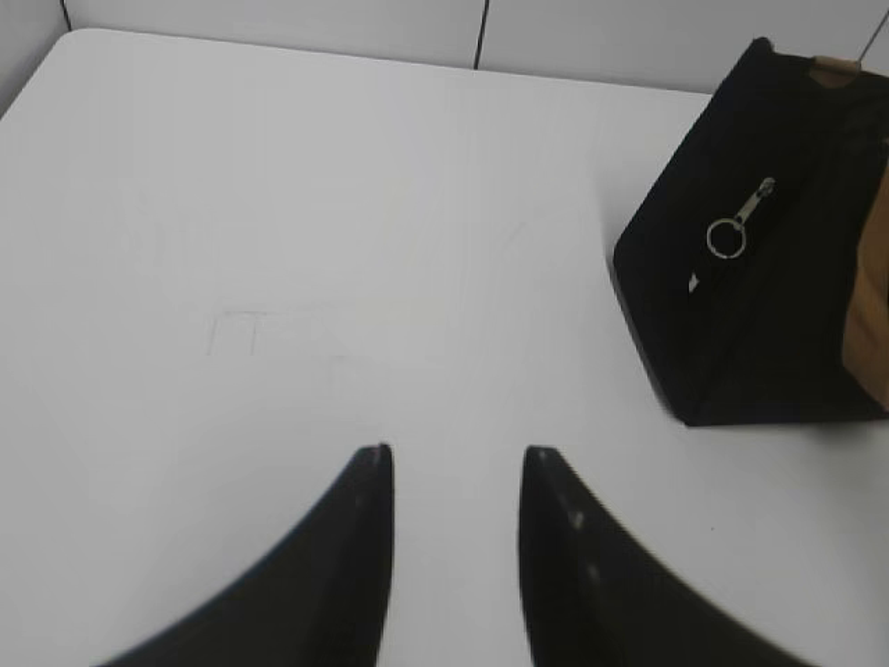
Query: What is the forward (approach-axis) distance from the jaw tips to the bag near (x=754, y=292)? Roughly is fine. Don't use digits.
Result: two hundred forty-three millimetres
Query: Would a move to the left bring the gripper in line with the bag near (x=754, y=292)?
Result: no
